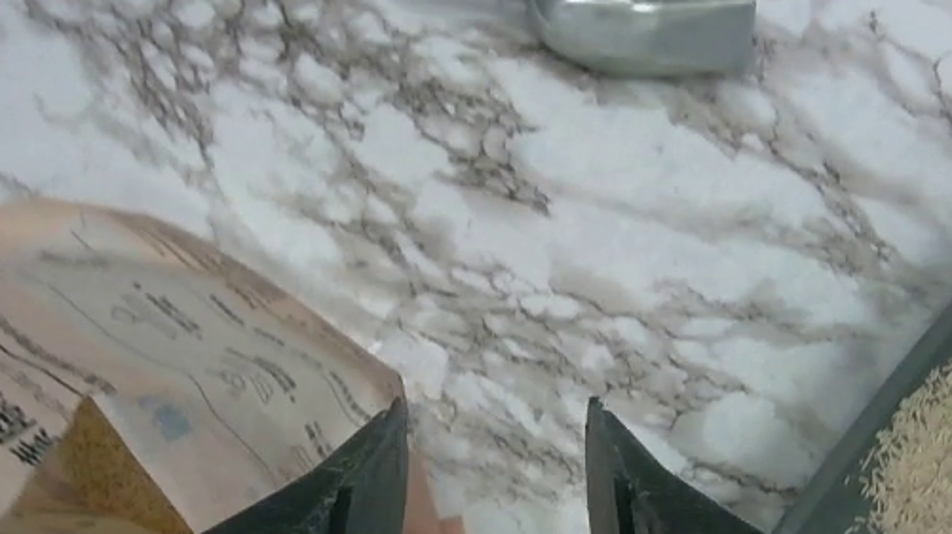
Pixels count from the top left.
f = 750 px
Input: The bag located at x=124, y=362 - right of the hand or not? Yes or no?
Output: No.
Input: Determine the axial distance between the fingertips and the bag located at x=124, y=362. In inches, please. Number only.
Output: 2.7
